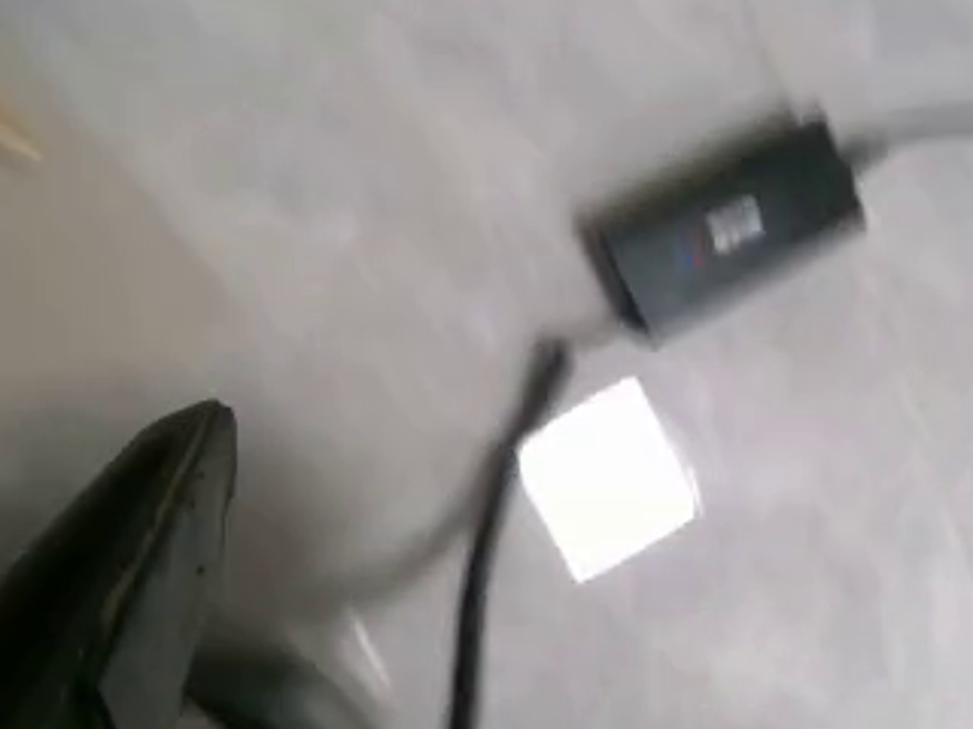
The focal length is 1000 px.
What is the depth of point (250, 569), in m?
0.810
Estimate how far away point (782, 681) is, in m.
0.960
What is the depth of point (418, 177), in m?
0.757
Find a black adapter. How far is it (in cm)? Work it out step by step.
Location: (713, 229)
Endpoints: (608, 288), (848, 157)
Apparent size = √((848 - 608)² + (288 - 157)²) = 273 px
Physical size ≈ 23.0 cm
Distance from the camera = focal length × physical size / apparent size = 1000 × 23.0 / 273 = 84.2 cm
